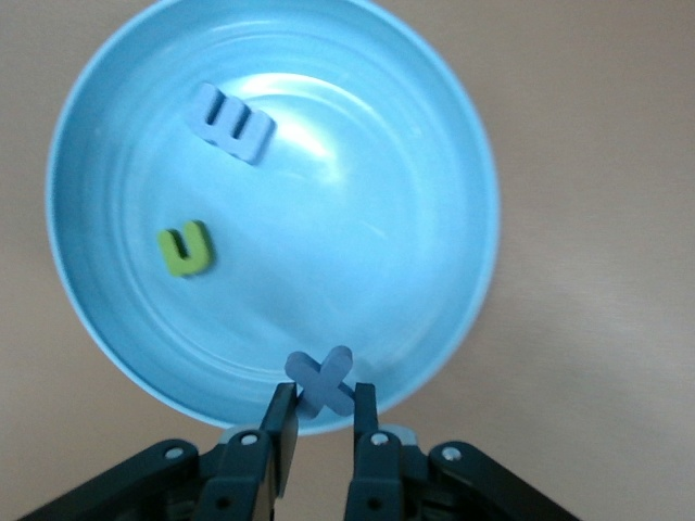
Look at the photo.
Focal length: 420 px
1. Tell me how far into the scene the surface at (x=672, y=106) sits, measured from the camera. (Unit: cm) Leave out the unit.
19.1
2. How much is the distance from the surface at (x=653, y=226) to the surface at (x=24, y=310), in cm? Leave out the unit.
32.7
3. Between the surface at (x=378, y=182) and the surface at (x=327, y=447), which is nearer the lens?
surface at (x=378, y=182)
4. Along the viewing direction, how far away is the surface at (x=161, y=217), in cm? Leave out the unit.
20.8
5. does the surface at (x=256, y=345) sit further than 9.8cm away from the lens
Yes.
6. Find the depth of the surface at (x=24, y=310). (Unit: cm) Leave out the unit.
22.7
